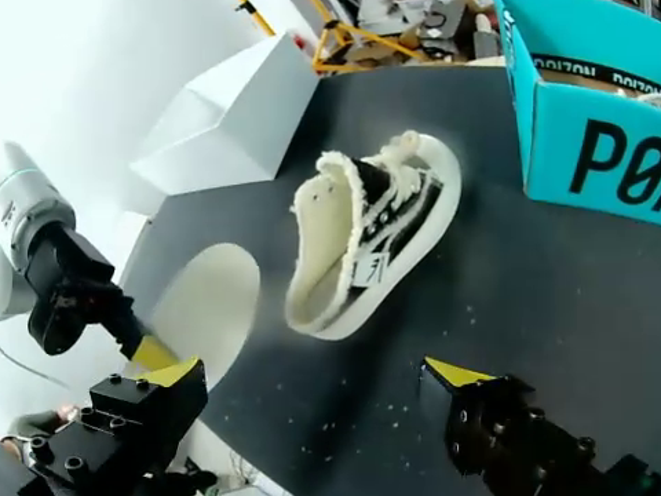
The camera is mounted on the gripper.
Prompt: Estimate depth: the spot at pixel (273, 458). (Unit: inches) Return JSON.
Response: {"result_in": 10.6}

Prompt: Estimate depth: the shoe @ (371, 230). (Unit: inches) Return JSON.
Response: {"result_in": 9.6}

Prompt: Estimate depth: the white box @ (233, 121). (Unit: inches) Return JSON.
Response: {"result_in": 15.4}

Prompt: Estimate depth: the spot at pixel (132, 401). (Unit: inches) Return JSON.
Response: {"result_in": 2.4}

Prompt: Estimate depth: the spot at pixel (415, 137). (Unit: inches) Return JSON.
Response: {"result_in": 10.5}

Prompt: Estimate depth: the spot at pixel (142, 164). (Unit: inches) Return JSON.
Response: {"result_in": 20.7}

